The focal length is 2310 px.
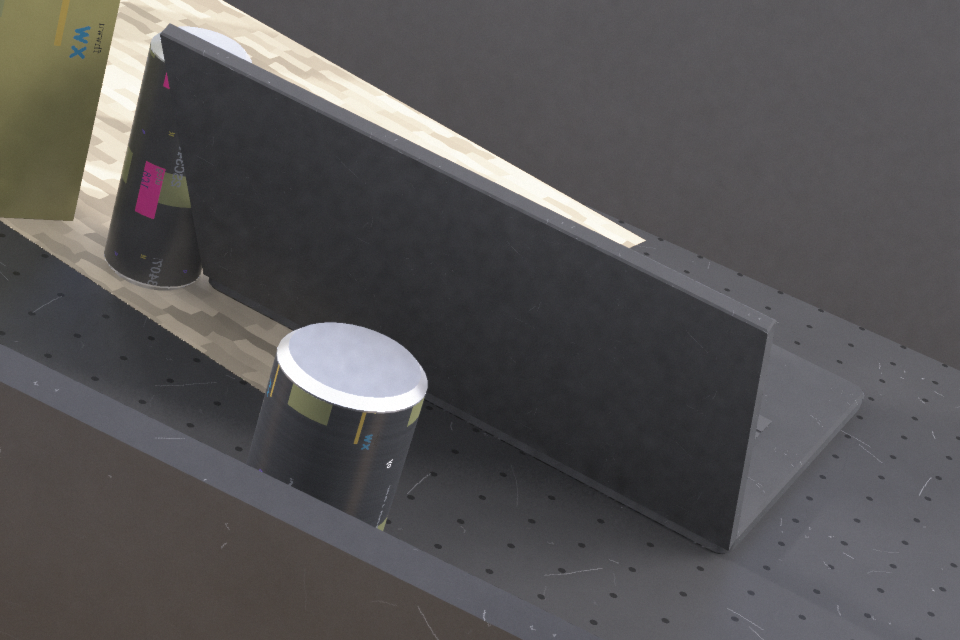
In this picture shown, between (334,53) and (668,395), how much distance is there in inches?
34.57

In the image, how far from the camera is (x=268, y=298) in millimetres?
1225

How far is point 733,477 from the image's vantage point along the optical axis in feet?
3.593

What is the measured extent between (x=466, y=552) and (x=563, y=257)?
16.1cm

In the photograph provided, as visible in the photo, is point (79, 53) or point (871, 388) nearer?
point (79, 53)

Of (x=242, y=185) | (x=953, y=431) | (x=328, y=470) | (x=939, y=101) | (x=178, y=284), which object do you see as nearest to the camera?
(x=328, y=470)

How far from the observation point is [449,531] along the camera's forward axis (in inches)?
43.80

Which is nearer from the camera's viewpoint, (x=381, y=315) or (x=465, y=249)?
(x=465, y=249)

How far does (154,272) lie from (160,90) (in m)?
0.103

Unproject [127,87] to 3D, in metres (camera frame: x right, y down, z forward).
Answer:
(-0.219, -0.144, 1.435)

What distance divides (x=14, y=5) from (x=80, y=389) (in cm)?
44.4

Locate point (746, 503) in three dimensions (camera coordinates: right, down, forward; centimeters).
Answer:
(13.7, 9.4, 118.6)

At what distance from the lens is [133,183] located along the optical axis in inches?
47.42

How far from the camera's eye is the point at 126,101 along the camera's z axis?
1.418m

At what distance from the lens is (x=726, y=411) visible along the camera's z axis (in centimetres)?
105.4

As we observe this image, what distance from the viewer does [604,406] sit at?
3.651ft

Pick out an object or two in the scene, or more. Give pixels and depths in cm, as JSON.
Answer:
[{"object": "laptop", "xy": [498, 302], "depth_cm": 109.5}]

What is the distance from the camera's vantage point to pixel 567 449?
116.6 centimetres
